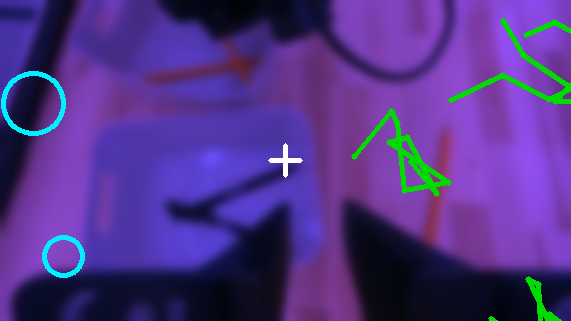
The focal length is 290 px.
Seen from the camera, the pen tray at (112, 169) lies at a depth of 273 millimeters.
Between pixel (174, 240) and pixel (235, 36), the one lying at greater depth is pixel (235, 36).
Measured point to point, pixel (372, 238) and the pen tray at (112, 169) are 274 millimeters apart.
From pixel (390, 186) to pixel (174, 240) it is 244 millimeters.
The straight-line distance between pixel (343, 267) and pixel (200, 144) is 203 millimeters.
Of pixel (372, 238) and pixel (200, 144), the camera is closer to pixel (372, 238).
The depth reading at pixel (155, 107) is 353 millimeters.
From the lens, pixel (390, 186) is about 328 millimeters away.
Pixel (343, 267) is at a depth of 302 millimeters.
